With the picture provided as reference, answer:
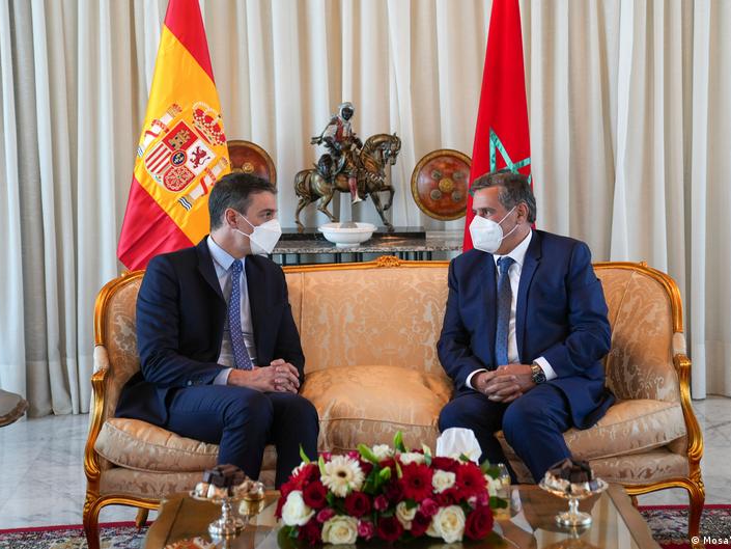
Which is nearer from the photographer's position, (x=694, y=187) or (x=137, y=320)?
(x=137, y=320)

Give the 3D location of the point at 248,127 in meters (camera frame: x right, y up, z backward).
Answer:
(-0.60, 0.76, -4.99)

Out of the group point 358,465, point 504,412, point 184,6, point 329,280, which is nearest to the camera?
point 358,465

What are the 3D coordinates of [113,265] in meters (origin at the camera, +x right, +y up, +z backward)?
(-1.26, 0.05, -4.91)

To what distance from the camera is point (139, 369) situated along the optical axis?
3331 millimetres

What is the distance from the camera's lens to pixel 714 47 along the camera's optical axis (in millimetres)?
4981

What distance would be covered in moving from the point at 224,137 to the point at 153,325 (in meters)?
1.48

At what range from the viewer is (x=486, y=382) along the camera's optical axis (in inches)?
124

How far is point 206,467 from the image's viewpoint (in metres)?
2.97

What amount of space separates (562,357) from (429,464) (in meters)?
1.14

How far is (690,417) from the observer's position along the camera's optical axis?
3.03 meters

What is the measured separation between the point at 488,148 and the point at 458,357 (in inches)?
57.2

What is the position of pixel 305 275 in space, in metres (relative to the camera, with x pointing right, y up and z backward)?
(-0.23, 0.00, -3.66)

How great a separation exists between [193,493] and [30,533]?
59.3 inches

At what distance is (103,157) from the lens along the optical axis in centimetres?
485

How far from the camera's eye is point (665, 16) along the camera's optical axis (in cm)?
497

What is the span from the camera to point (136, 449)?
2.97 m

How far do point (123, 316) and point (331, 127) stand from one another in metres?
1.64

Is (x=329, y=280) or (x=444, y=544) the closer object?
(x=444, y=544)

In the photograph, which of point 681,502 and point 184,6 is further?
point 184,6

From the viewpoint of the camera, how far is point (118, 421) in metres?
3.05

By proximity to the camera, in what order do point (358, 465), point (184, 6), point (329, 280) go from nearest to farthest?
point (358, 465) → point (329, 280) → point (184, 6)

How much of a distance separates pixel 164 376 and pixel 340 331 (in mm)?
752
